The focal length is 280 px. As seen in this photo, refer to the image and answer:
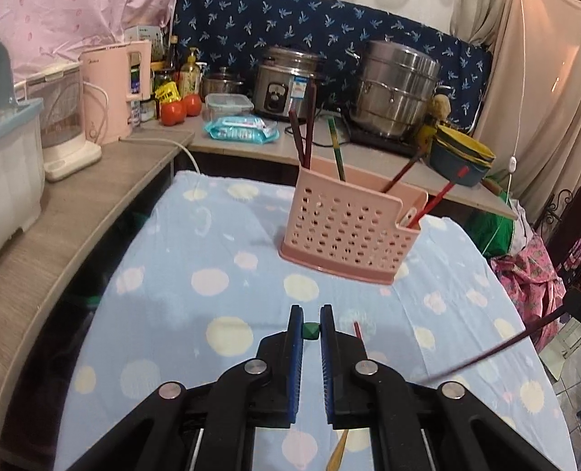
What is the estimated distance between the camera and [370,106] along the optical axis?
814 millimetres

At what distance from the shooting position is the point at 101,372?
222 mm

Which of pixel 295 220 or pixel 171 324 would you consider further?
pixel 295 220

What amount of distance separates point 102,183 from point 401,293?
54.2 centimetres

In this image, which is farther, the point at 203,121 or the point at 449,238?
the point at 203,121

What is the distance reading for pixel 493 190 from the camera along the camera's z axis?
0.85m

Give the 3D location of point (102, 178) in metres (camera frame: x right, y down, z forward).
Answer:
(-0.355, -0.106, 0.430)

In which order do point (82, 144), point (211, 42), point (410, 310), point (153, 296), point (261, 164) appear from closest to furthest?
1. point (153, 296)
2. point (410, 310)
3. point (82, 144)
4. point (261, 164)
5. point (211, 42)

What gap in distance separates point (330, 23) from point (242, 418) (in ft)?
4.12

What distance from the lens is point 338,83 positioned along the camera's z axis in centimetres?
108.8

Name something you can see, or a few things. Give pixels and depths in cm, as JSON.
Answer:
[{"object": "blue dotted tablecloth", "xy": [220, 263], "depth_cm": 38.1}, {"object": "pink perforated utensil holder", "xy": [347, 231], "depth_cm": 37.0}, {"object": "green chopstick", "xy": [311, 331], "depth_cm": 12.1}, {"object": "gold spoon", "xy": [337, 458], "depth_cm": 20.3}, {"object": "rice cooker", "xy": [288, 81], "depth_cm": 82.3}]

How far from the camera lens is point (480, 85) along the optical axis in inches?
35.75

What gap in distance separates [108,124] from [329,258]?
59.0 centimetres

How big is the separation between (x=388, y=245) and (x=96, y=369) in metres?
0.40

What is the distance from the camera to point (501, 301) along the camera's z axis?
42.0cm

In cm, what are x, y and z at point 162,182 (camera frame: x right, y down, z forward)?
(-28.0, -11.6, 55.8)

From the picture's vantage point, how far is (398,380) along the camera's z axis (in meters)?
0.07

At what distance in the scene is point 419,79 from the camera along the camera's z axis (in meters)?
0.72
